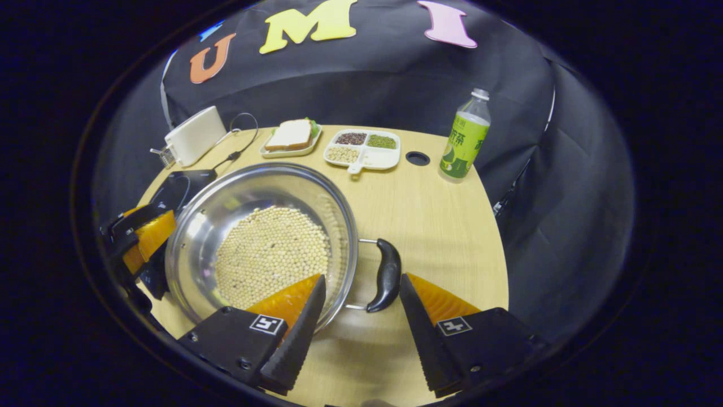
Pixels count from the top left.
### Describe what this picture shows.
A fisheye view shows grippers around a metal pot on a light wooden table, with food and a bottle further back and colourful letters on a dark cloth backdrop.

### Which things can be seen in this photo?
A metal pot of pale beans, a sandwich on a small dish, a divided tray of beans or grains, a bottle with a green label, a white device with a cable, colourful letters and black-and-orange grippers are in view.

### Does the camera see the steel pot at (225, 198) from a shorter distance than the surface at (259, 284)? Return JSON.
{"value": false}

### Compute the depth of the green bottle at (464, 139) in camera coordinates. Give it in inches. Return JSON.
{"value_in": 9.7}

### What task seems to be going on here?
Handling a pot of beans with grippers

